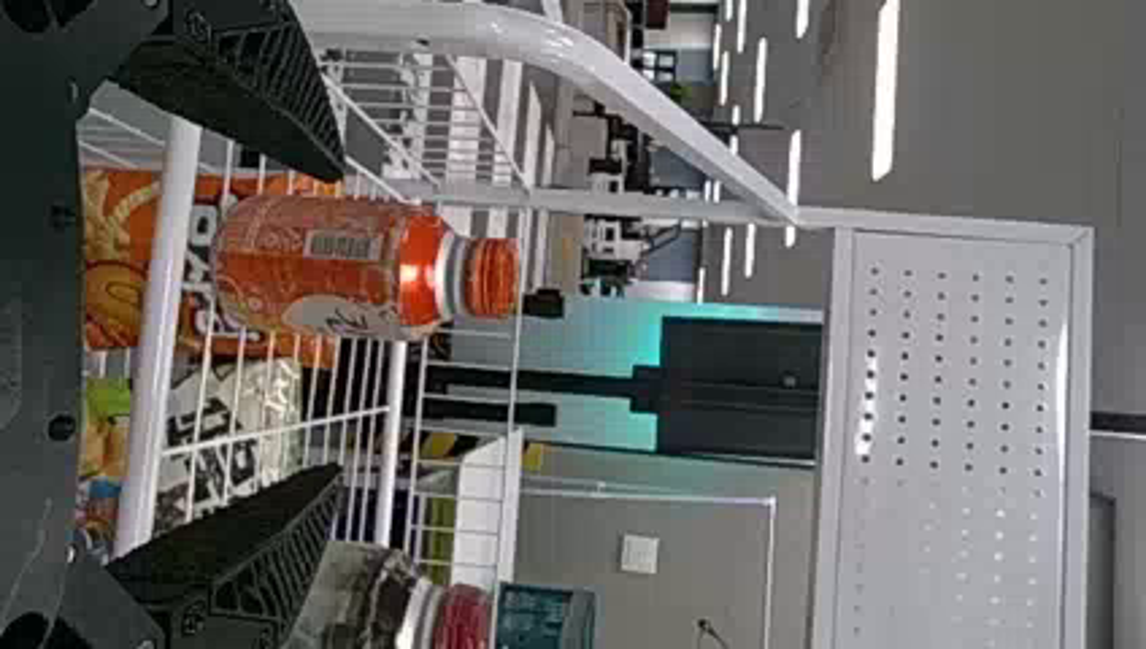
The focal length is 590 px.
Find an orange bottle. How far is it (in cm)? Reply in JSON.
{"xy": [331, 269], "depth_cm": 24.7}
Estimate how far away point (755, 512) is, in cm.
197.0
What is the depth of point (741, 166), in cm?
36.8
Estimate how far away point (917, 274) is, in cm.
44.7
